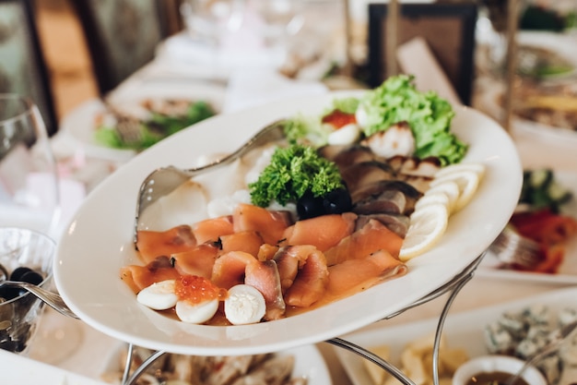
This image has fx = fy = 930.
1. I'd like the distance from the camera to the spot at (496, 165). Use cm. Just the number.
72.8
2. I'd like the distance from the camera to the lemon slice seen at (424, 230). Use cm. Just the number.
67.0
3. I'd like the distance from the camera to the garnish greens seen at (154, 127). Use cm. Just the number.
130.2
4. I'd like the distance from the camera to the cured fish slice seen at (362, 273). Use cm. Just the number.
63.9
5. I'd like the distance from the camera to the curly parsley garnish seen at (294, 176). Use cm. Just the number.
71.6
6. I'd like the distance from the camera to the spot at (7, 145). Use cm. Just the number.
90.4
